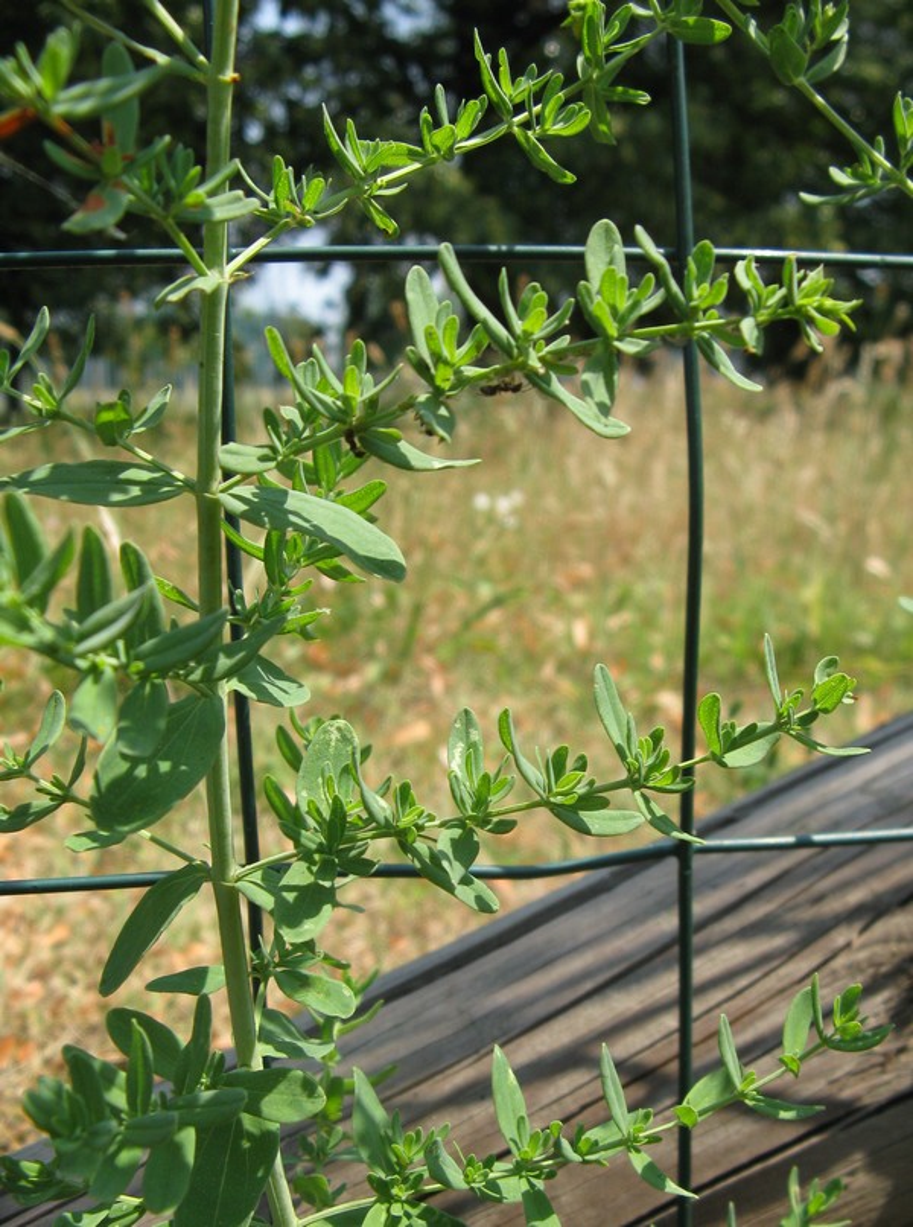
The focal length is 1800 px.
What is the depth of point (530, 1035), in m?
0.381
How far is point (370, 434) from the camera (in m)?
0.259
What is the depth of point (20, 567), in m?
0.231
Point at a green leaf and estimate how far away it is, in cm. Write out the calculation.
Location: (320, 525)
Endpoints: (221, 493), (404, 560)
Span in the image = sqrt((404 - 221)**2 + (560 - 493)**2) = 195 px
True span ~ 2.8 cm
Distance from the camera = focal length * true span / span in the image = 1800 * 2.8 / 195 = 25.8 cm
